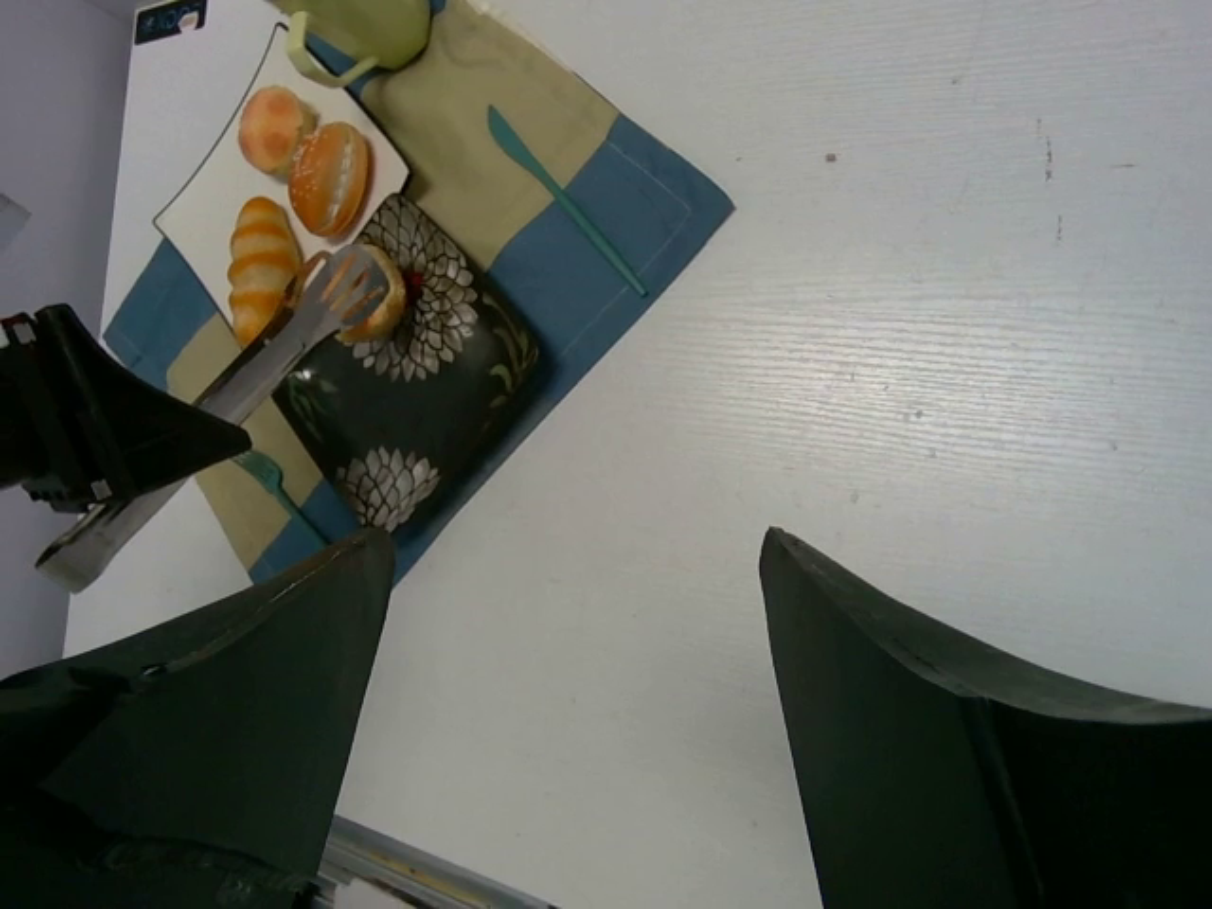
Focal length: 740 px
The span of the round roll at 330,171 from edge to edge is 5.4 centimeters.
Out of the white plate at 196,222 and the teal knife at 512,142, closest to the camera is the teal knife.
